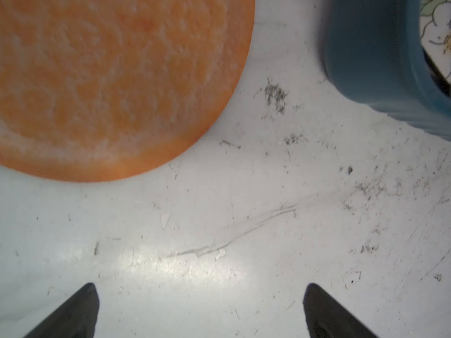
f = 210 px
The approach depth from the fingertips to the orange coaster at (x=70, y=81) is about 0.070 m.
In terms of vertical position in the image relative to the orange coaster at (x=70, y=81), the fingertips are further down.
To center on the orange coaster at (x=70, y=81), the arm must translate left.
